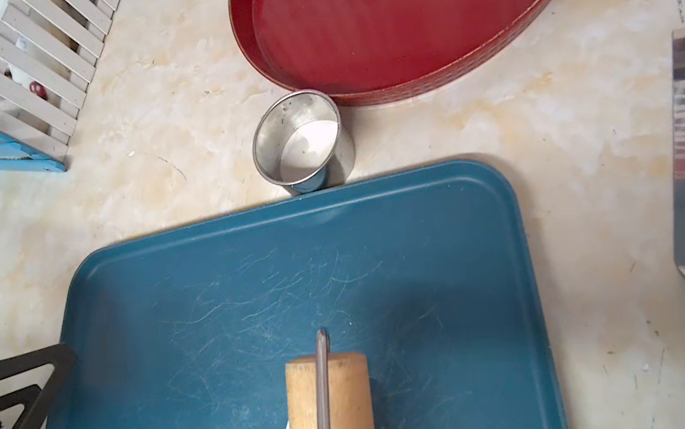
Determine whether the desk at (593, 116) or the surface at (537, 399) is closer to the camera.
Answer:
The surface at (537, 399)
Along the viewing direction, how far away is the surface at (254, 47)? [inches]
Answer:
15.3 in
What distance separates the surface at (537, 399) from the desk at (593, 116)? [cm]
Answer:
16.0 cm
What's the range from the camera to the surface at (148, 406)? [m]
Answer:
0.319 m
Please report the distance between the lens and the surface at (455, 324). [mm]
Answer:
258 mm
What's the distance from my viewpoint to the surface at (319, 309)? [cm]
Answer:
29.3 cm
